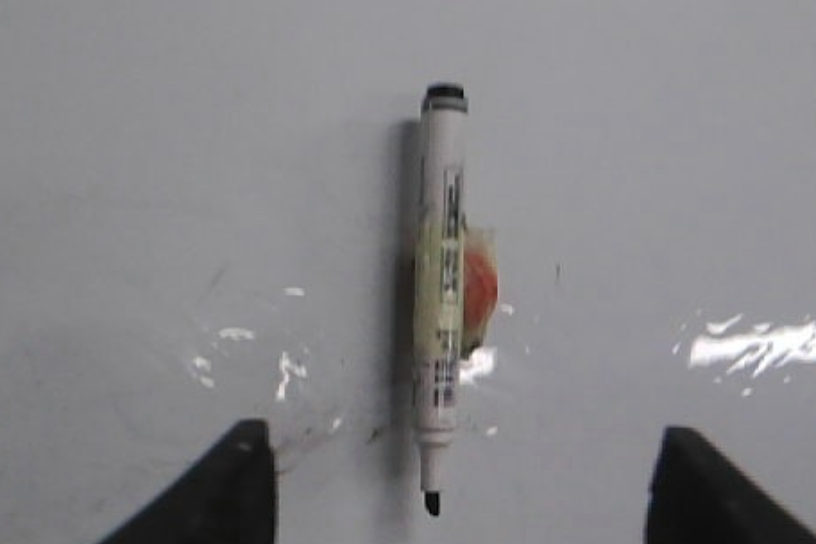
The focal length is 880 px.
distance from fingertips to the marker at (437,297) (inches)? Around 6.2 inches to the marker at (437,297).
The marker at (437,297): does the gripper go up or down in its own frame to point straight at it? Move down.
